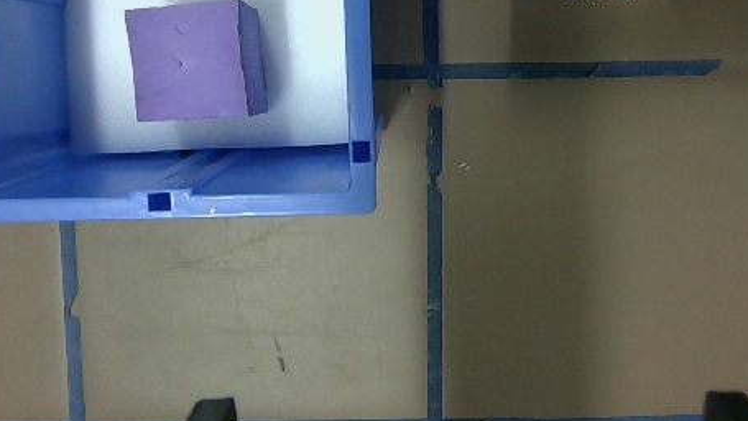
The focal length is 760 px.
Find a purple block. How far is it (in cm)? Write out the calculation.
Position in the image: (198, 50)
Opposite edges: (133, 68), (261, 55)
Span in pixels = sqrt((261 - 133)**2 + (68 - 55)**2) = 129 px
Actual span ~ 6.7 cm
Depth = focal length * actual span / span in pixels = 760 * 6.7 / 129 = 39.5 cm
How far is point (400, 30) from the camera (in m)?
0.478
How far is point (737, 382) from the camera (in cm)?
50.4
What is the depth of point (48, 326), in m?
0.501
